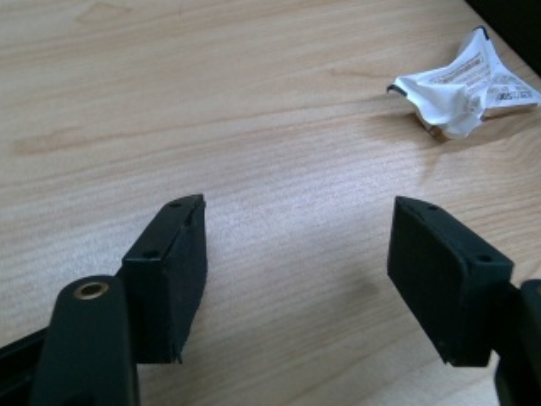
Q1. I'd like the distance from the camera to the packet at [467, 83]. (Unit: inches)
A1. That's 5.5 inches.

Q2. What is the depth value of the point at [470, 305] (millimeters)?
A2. Roughly 67 millimeters from the viewpoint.

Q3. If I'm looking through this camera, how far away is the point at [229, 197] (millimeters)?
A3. It's roughly 117 millimeters from the lens.

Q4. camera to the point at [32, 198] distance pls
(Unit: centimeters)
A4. 10.9 centimeters, roughly.

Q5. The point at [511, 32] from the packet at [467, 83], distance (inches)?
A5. approx 2.2 inches

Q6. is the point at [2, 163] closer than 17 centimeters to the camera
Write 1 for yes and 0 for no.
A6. 1

